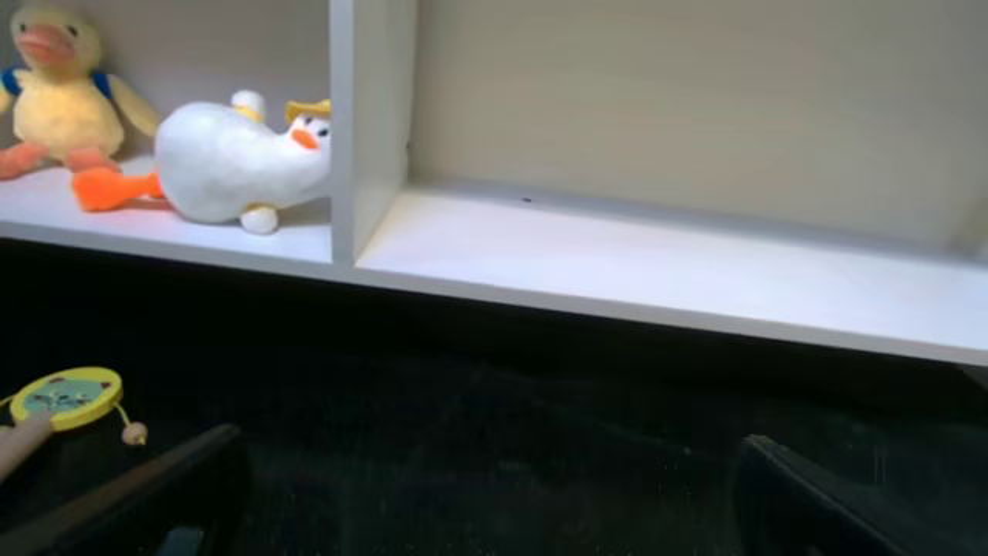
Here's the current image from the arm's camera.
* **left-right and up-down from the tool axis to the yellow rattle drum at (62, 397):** Left: 25.0 cm and down: 11.9 cm.
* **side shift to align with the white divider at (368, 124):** Left: 7.9 cm.
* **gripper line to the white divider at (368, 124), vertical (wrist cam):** Up: 1.6 cm.
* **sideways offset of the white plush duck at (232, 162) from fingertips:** Left: 16.1 cm.
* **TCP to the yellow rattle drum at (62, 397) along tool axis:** 14.8 cm.
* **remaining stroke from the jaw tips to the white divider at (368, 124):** 24.1 cm.
